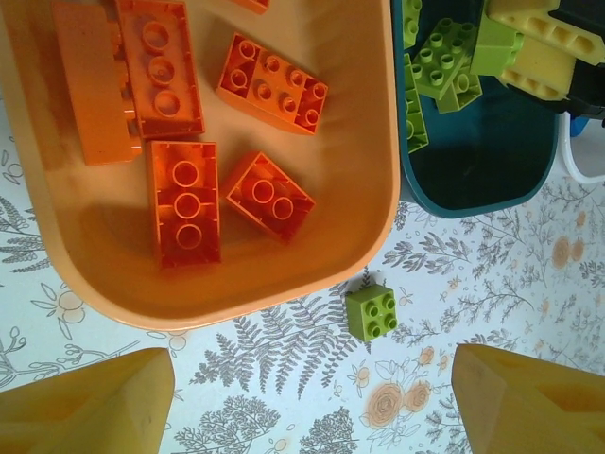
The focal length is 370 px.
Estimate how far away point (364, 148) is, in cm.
21.1
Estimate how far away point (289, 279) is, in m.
0.185
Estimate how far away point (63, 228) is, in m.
0.129
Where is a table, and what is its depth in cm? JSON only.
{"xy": [492, 284], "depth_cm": 36.9}
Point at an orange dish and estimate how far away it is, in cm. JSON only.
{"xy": [369, 189], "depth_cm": 21.1}
